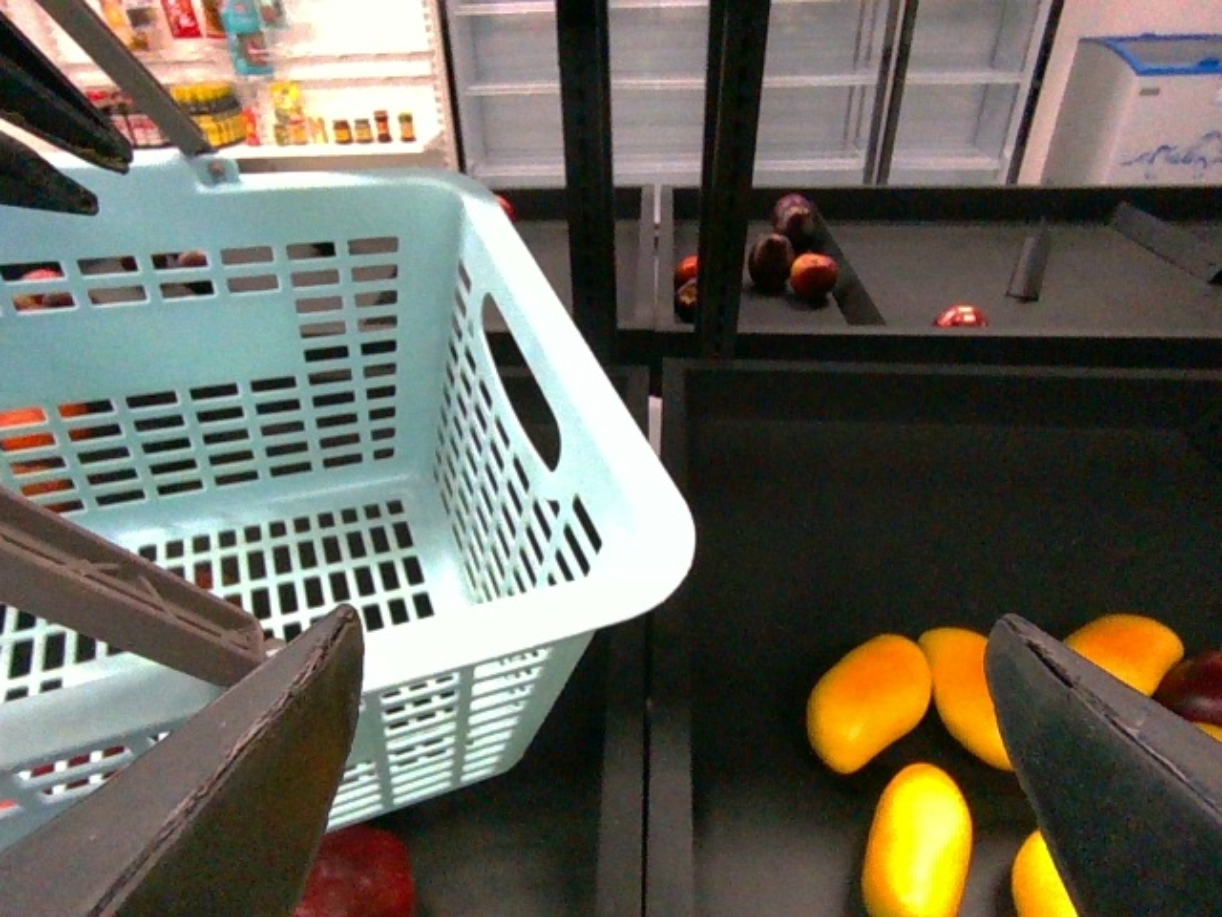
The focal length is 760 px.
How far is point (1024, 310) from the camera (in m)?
1.10
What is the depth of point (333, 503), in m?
0.47
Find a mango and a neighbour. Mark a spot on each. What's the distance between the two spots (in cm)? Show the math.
Mango: pixel (917, 841), depth ≈ 43.6 cm
Neighbour: pixel (869, 696), depth ≈ 52.9 cm
Gap across the image ≈ 5.7 cm
Depth gap = 52.9 − 43.6 = 9.3 cm
Total distance = √(gap across the image² + depth gap²) = √(5.7² + 9.3²) = 10.9 cm
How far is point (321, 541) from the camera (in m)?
0.50
